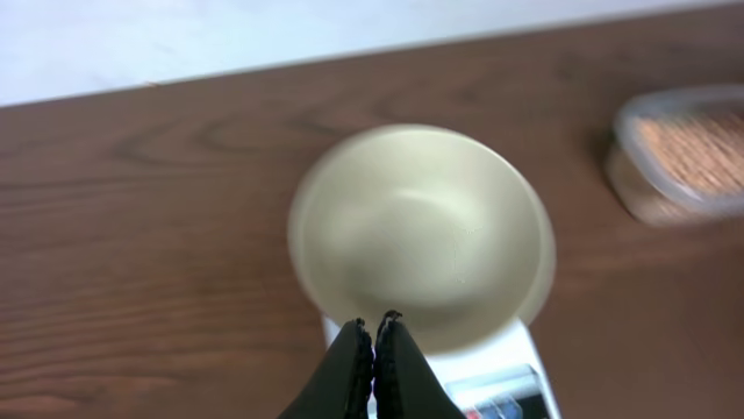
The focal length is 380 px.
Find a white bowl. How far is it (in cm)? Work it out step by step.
Location: (422, 240)
Edge pixels: (401, 312), (455, 133)
Size in pixels = √((455 - 401)² + (312 - 133)²) = 187 px
Physical size ≈ 14.1 cm
Distance from the camera = focal length · physical size / size in pixels = 380 · 14.1 / 187 = 28.7 cm
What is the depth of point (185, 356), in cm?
30.1
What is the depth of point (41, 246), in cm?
34.7
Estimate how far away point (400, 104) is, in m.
0.447
